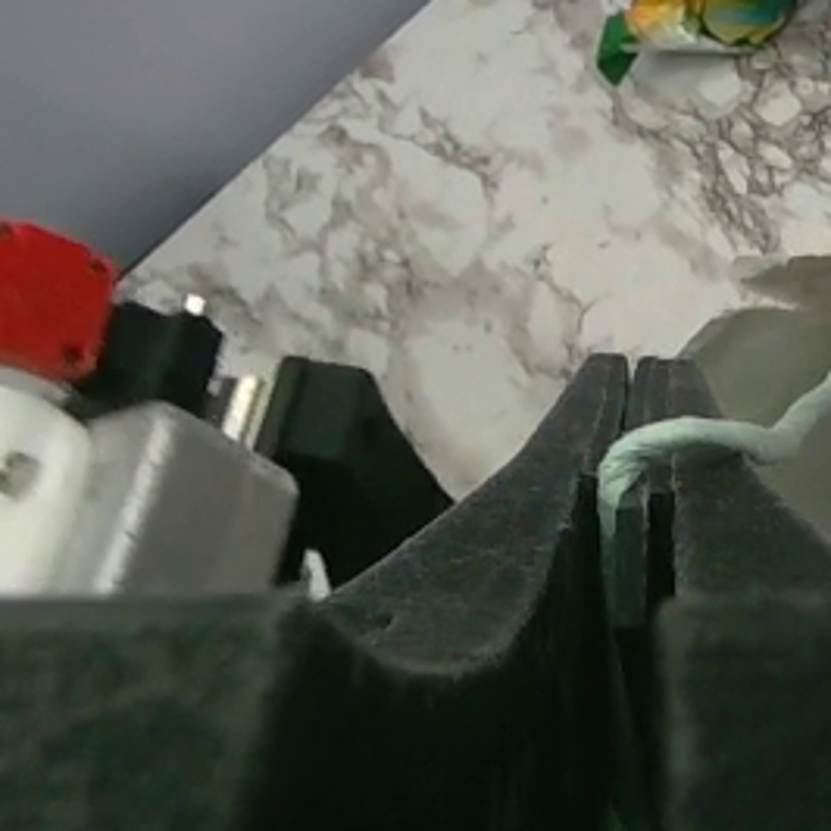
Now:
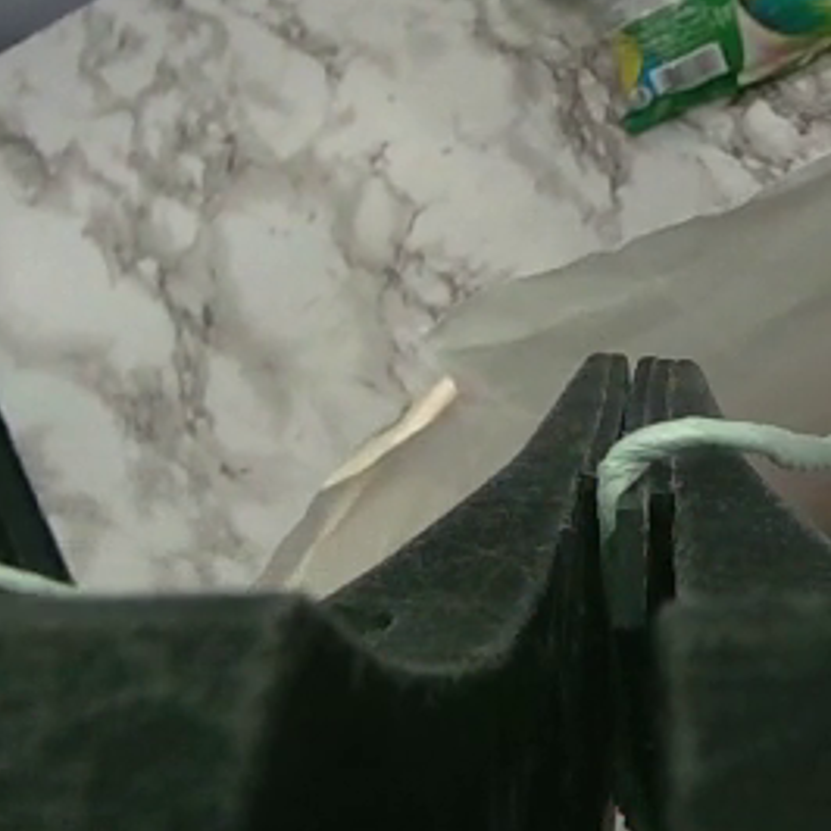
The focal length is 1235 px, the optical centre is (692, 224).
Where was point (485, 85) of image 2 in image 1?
[630, 174]
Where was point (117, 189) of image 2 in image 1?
[314, 326]
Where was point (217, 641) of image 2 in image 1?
on the gripper
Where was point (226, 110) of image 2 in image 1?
[398, 235]
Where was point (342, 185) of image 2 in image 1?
[511, 294]
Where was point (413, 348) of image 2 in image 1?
hidden
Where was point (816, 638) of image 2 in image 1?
on the gripper
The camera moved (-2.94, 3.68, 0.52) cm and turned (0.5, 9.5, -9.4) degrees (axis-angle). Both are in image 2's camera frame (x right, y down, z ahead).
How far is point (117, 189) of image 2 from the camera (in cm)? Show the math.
In image 1: (314, 326)
Lens distortion: small
Corrected for the turn = (314, 326) rotated by (-0.5, -9.5, 9.4) degrees = (63, 259)
Shift in y = 259 - 189 = 70 px
Pixels from centre = 259 - 224 = 35 px
Depth = (focal length * move down - pixels from centre * move ahead) / shift = (1235 * 3.68 - 35 * 0.52) / 70 = (4544.8 - 18.2) / 70 = 4526.6 / 70 = 64.7 cm
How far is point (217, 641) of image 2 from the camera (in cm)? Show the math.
In image 1: it moves with the camera, so can't triangulate
Estimated depth ≈ 3.3 cm
